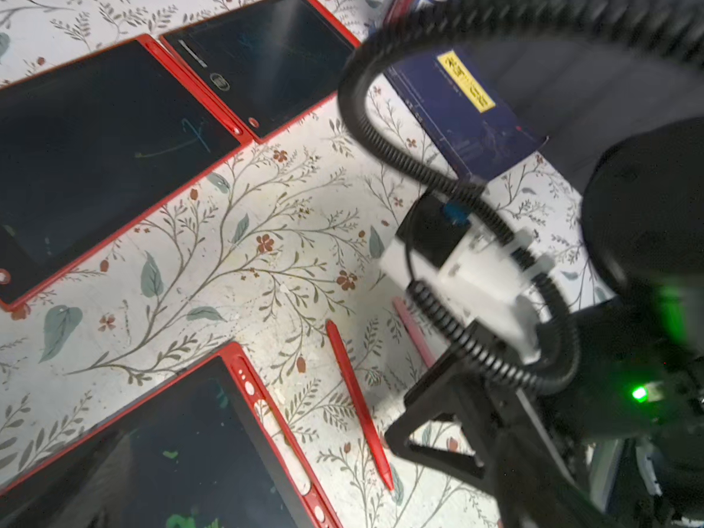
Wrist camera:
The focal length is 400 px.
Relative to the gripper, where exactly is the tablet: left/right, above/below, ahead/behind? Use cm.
7.8 cm to the left, 13.8 cm down and 7.7 cm forward.
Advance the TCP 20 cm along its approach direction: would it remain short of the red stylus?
No
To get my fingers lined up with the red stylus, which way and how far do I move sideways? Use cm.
It's 3.6 cm to the right.
